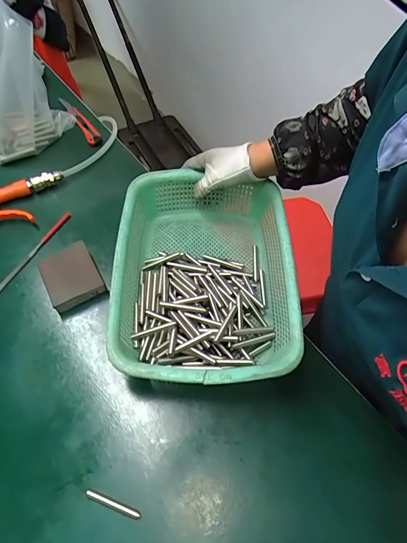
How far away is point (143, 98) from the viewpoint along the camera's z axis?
2058 mm

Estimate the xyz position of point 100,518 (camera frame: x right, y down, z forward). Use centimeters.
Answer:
(-10.4, 25.0, 35.6)

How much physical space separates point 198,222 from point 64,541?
1.360 feet

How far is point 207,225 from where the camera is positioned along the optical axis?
53.7cm

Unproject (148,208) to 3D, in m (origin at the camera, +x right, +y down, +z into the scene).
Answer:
(-0.082, -0.093, 0.521)

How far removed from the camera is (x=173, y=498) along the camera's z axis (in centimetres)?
37.3

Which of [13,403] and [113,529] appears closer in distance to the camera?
[113,529]

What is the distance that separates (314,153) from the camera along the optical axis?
44.0 cm

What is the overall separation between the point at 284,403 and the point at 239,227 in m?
0.26

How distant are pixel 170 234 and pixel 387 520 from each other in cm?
43.3

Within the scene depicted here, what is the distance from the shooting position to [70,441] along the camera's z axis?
39.0cm

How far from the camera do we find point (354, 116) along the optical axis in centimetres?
41.7

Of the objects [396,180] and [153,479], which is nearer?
[396,180]

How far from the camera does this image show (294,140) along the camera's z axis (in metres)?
0.43

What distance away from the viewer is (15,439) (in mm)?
390

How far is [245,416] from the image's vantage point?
16.20 inches

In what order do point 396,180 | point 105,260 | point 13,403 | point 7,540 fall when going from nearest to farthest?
point 396,180 → point 7,540 → point 13,403 → point 105,260

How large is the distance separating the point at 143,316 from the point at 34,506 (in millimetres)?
224

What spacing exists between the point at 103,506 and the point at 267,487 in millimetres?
175

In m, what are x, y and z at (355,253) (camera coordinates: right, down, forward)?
(0.128, -0.015, 0.296)

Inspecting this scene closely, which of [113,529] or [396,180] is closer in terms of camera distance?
[396,180]

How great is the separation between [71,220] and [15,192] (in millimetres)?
100

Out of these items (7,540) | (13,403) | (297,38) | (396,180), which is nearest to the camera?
(396,180)
